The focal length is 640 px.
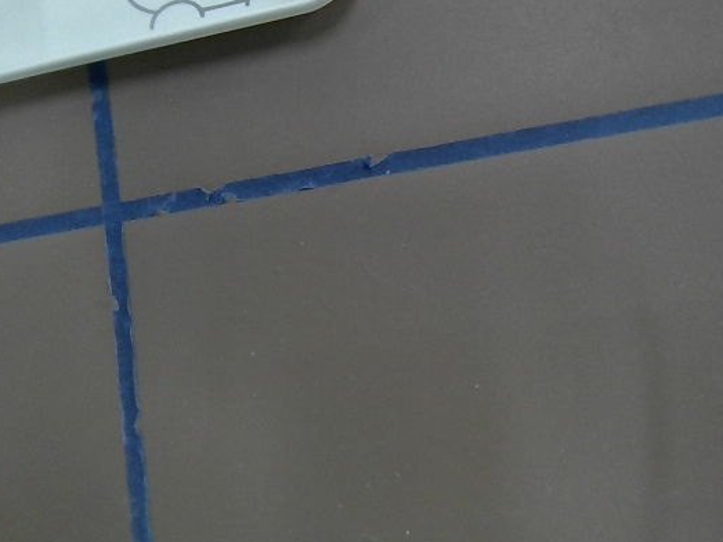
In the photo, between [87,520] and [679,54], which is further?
[87,520]

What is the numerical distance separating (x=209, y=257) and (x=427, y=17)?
0.154m

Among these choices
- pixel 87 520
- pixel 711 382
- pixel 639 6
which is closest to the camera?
pixel 711 382

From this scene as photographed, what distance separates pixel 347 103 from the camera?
305 millimetres

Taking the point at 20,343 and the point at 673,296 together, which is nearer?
the point at 673,296

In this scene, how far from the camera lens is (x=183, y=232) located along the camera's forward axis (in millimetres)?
314

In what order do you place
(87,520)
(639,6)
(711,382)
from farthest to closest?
(87,520)
(639,6)
(711,382)

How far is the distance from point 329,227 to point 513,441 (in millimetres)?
127

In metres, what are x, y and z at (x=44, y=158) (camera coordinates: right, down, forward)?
(-0.161, -0.057, 0.332)

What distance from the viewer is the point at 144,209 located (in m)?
0.319

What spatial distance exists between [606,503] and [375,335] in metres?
0.122

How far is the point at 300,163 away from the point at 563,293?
135mm

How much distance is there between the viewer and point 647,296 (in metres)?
0.271

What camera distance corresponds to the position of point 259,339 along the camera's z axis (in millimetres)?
301

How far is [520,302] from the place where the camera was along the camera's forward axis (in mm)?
281

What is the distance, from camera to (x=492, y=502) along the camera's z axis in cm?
27.4

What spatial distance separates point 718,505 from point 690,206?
0.125 metres

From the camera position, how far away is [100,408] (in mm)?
312

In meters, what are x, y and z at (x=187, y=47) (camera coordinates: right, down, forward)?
(-0.087, -0.111, 0.324)

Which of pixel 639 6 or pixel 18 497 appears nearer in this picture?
pixel 639 6

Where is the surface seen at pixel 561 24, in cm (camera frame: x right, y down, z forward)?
(9.1, -11.2, 29.0)

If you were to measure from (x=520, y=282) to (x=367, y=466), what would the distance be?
0.352 feet

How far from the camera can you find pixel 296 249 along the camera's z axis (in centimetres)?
30.2
